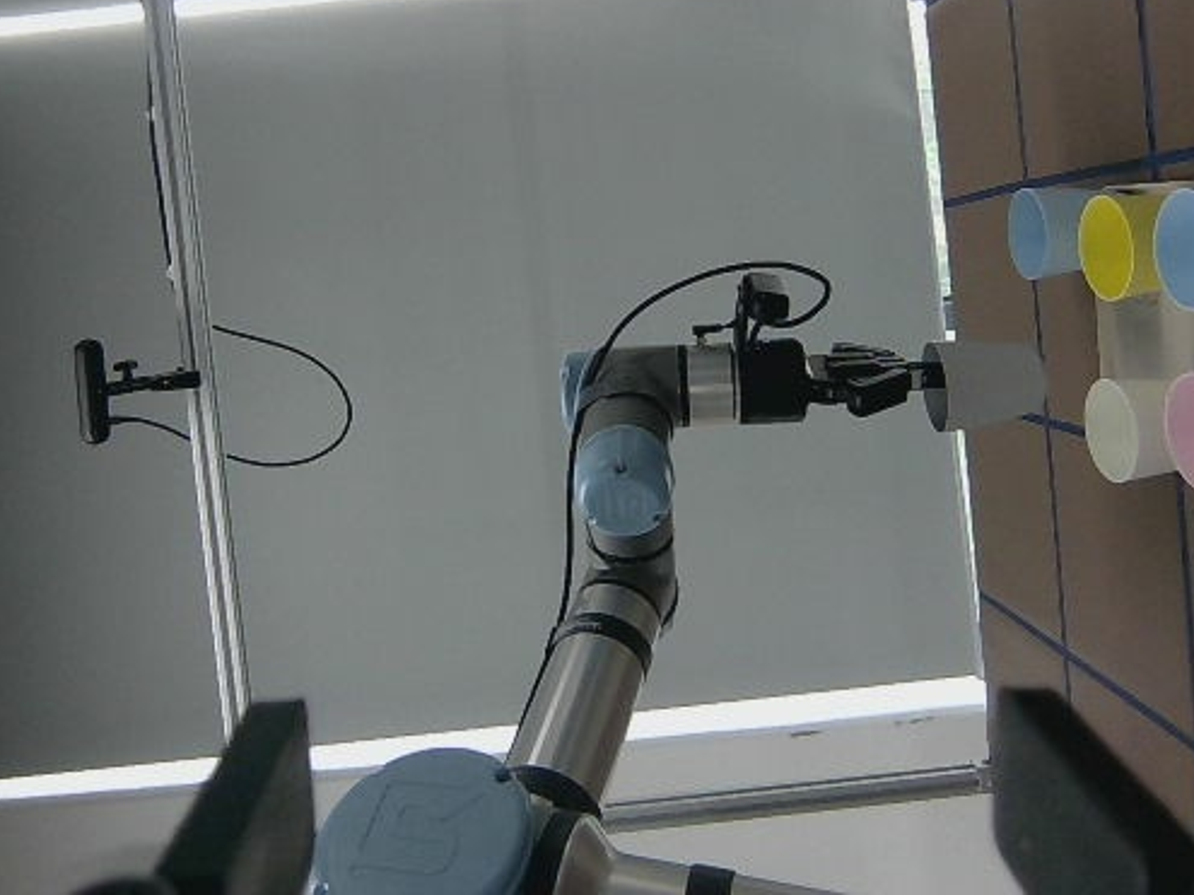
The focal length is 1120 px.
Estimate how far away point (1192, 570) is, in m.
0.892
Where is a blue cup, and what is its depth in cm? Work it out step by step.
Pixel: (1045, 213)
Edges: (1051, 189), (1051, 273)
Apparent span = 273 - 189 = 84 px
Actual span ≈ 6.9 cm
Distance = focal length · actual span / apparent span = 1120 · 6.9 / 84 = 92.0 cm
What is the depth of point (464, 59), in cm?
212.6
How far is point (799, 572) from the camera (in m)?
2.165
